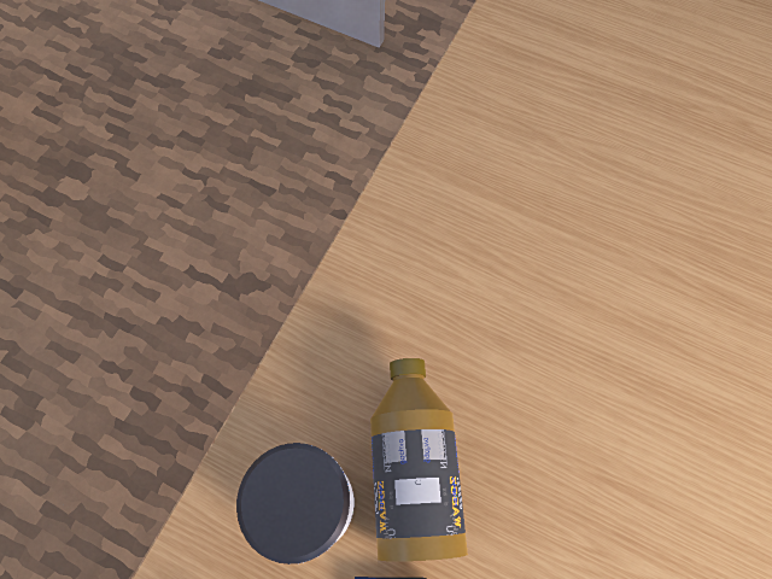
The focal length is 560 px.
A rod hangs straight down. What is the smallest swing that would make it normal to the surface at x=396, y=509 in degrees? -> 34
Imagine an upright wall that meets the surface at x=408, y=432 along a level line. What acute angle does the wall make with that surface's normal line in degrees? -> 10
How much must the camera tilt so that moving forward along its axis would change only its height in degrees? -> 22
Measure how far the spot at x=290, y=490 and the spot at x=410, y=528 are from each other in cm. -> 9.5
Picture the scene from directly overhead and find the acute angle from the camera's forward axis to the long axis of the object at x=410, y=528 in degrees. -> 8
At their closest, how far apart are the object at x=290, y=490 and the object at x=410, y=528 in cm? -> 1.7
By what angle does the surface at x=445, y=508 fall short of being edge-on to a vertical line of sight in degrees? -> 59
